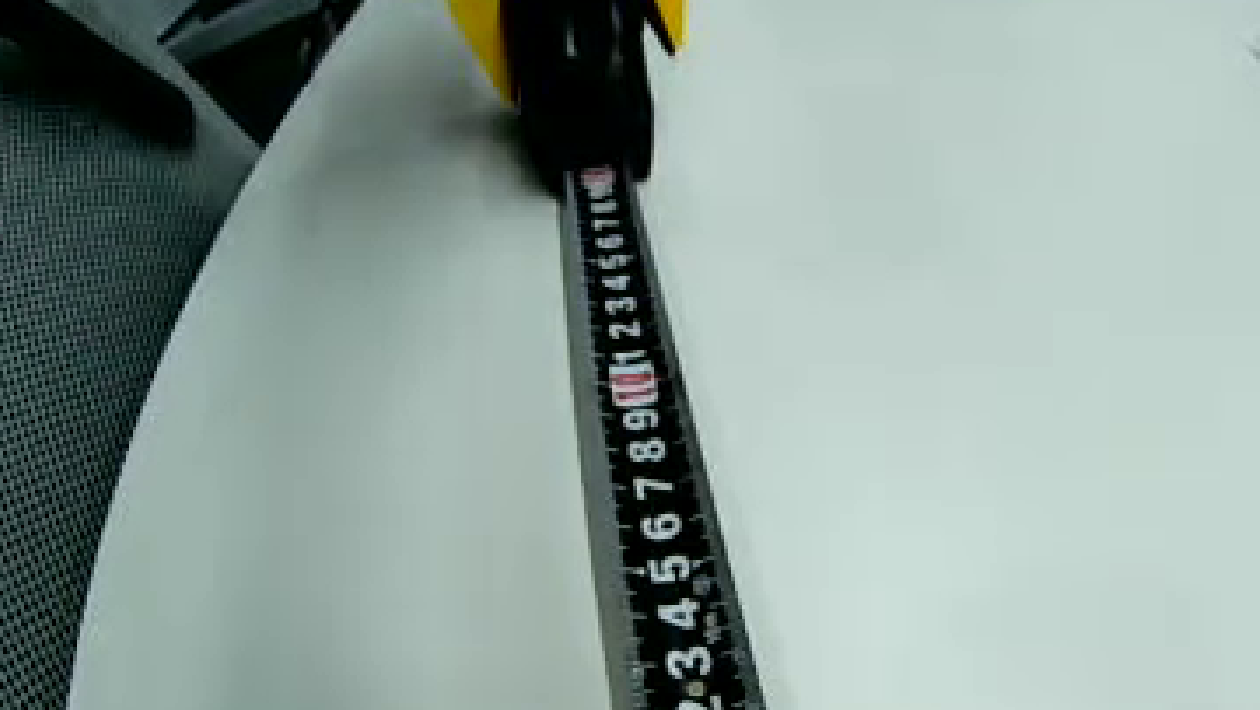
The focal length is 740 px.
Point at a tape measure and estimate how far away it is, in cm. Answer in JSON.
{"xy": [691, 701], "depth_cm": 12.6}
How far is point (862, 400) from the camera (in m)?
0.185
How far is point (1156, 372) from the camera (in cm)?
18.8
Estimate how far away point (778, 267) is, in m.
0.218
